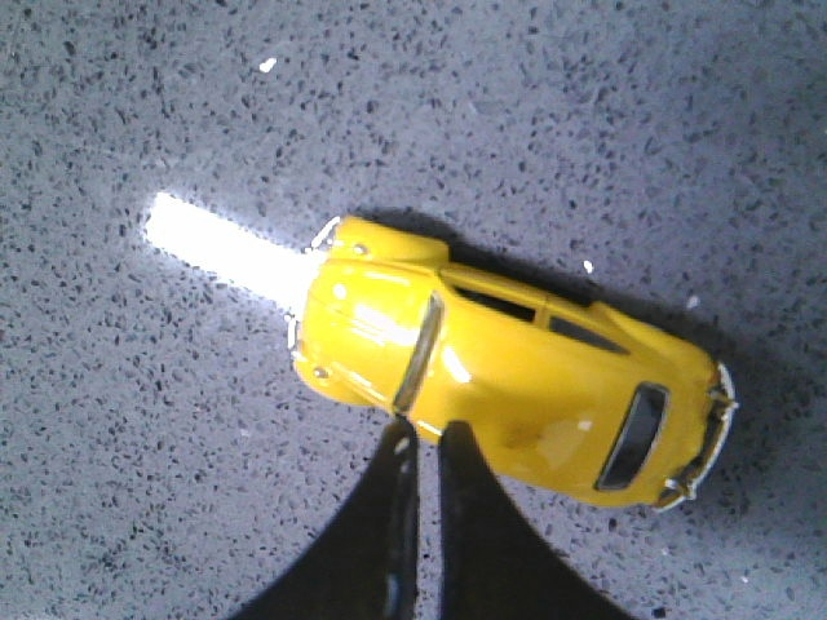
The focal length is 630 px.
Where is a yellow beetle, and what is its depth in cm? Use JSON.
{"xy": [589, 406], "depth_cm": 13.6}
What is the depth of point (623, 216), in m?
0.165
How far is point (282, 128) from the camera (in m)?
0.180
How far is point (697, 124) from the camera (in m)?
0.159
